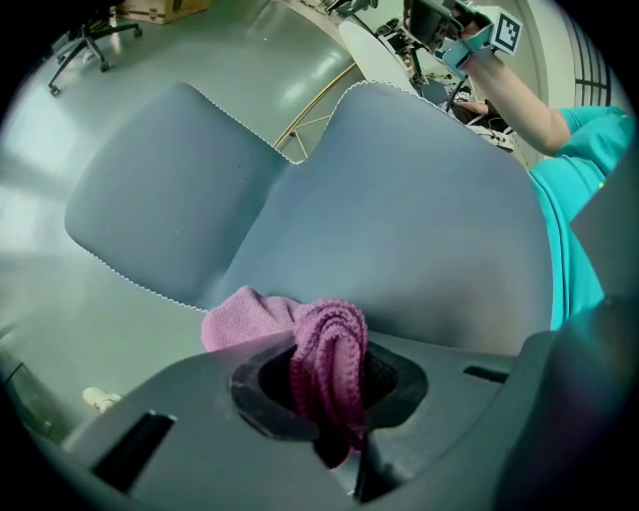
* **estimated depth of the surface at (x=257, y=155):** 28cm
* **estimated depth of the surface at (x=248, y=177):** 27cm
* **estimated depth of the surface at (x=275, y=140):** 72cm
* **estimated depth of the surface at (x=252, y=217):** 28cm
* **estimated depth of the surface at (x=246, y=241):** 27cm
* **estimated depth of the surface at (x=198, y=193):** 22cm
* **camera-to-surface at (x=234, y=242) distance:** 27cm
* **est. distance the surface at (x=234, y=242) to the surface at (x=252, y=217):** 6cm
